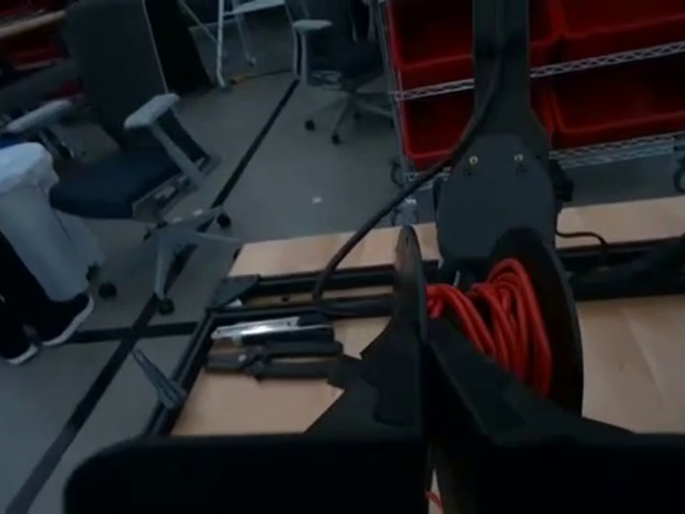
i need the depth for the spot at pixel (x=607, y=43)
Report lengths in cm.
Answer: Close to 148.5 cm.
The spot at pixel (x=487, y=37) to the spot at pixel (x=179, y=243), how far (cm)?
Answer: I'd say 199.6 cm.
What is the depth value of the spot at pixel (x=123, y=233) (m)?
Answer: 2.558 m from the camera.
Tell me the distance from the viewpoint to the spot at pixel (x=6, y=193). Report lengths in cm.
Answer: Depth: 189.0 cm.
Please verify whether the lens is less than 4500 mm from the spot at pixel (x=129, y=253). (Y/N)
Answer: Y.
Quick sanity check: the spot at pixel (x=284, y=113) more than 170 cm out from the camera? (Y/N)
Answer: Y.
